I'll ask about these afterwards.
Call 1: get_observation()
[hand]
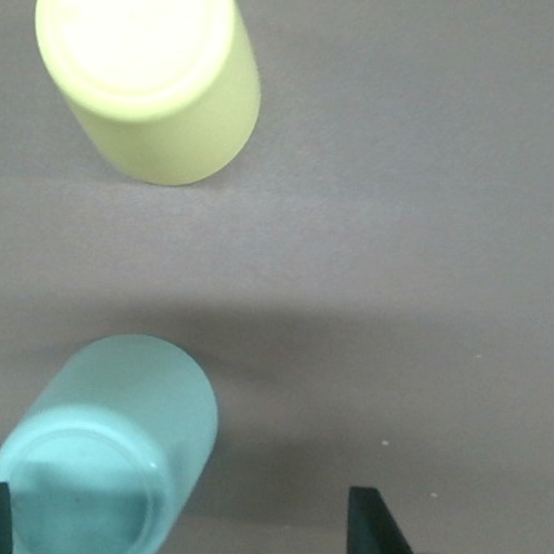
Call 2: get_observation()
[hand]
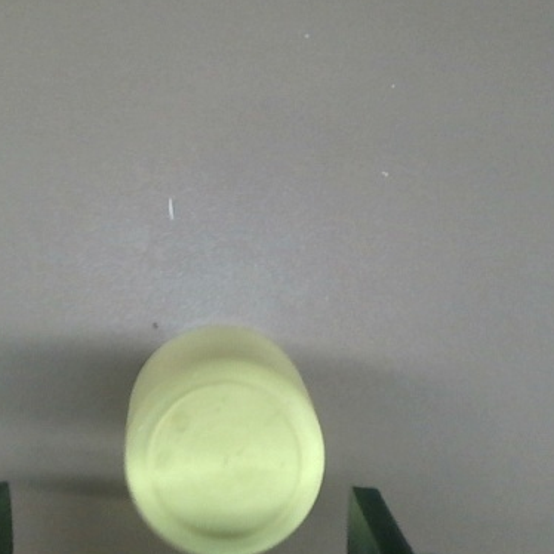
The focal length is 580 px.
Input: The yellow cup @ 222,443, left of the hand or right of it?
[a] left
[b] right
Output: b
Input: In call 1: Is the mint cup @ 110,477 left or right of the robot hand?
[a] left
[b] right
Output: a
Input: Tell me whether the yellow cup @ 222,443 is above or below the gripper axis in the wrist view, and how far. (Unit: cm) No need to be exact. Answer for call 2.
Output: up: 2 cm
